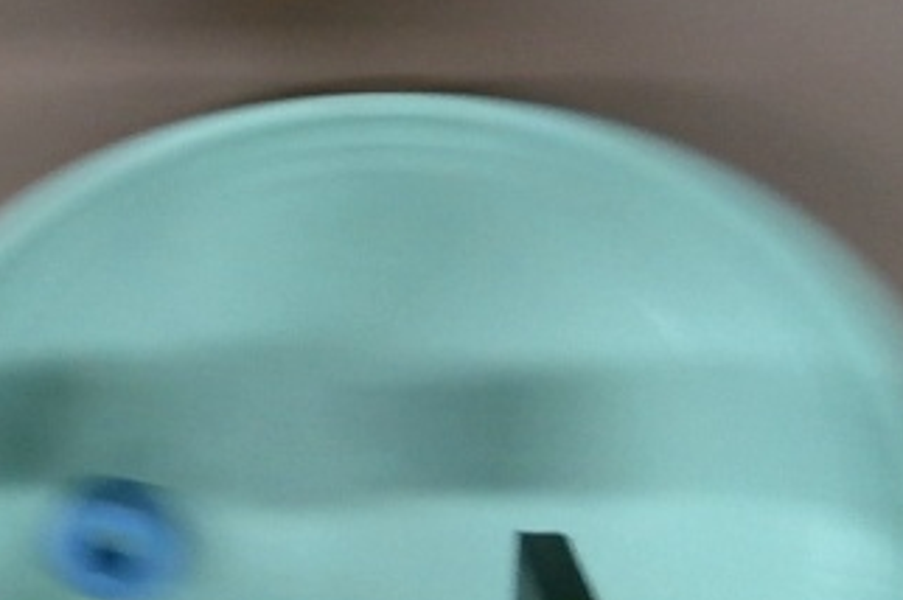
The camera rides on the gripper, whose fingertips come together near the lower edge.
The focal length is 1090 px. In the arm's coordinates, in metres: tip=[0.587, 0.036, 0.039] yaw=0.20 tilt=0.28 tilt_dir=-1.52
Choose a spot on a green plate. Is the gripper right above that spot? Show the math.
Green plate: pixel (273, 360)
Spot straight below the gripper: (272, 402)
Offset right in the image ≈ 0.001 m
Offset up in the image ≈ 0.009 m
Image right, in the arm's axes = (cos(yaw), sin(yaw)) = (cos(0.20), sin(0.20)) = (0.980, 0.199)
Image up, in the arm's axes = (-sin(yaw), cos(yaw)) = (-0.199, 0.980)
Move = offset right * image right + offset up * image up = 0.001 * (0.980, 0.199) + 0.009 * (-0.199, 0.980) = (-0.001, 0.009) m
Target = tip + move = (0.587, 0.036) + (-0.001, 0.009) = (0.586, 0.045) m
Distance to move = sqrt((-0.001)^2 + 0.009^2) = 0.009 m
Lined up (within 0.02 m)? 0.009 < 0.02, so yes
